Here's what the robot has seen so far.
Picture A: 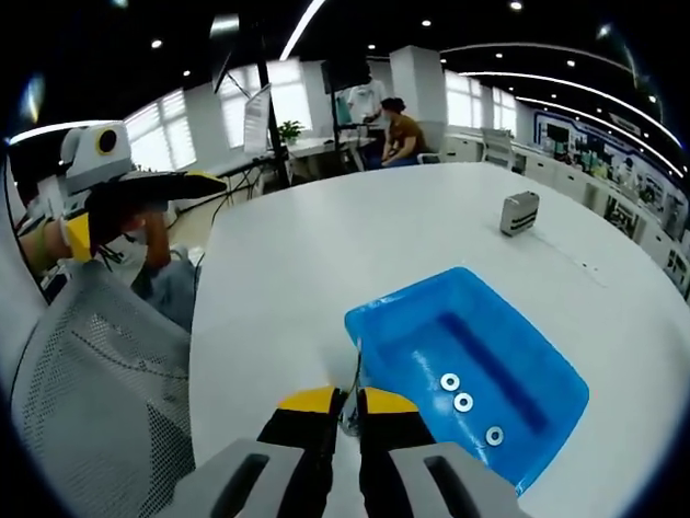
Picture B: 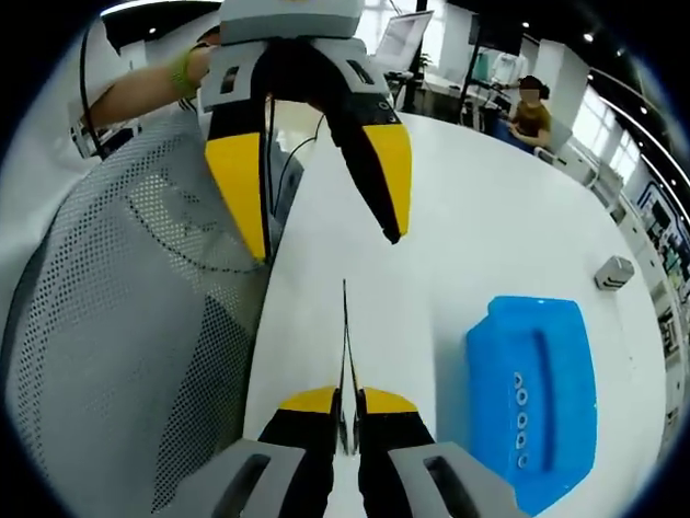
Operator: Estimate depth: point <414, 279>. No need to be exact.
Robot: 0.2 metres
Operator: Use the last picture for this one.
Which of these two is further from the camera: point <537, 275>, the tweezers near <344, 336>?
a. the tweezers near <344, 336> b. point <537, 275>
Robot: b. point <537, 275>
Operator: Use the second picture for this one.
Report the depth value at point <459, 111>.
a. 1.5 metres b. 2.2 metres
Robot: a. 1.5 metres
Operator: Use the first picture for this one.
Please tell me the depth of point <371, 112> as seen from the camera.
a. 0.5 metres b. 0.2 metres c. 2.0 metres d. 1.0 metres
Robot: c. 2.0 metres
